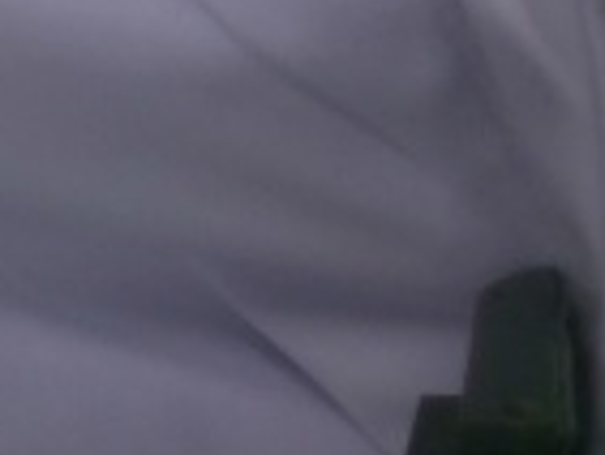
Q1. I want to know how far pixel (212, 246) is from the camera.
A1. I'd say 129 mm.

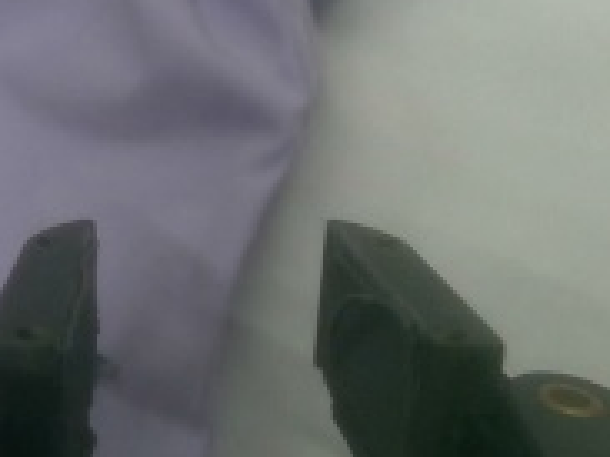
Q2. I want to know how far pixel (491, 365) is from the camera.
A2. I'd say 76 mm.

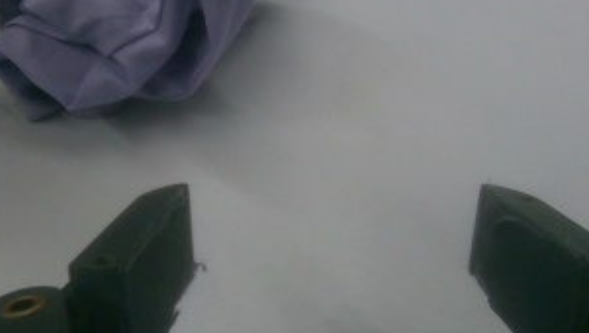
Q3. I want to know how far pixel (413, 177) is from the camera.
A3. I'd say 192 mm.

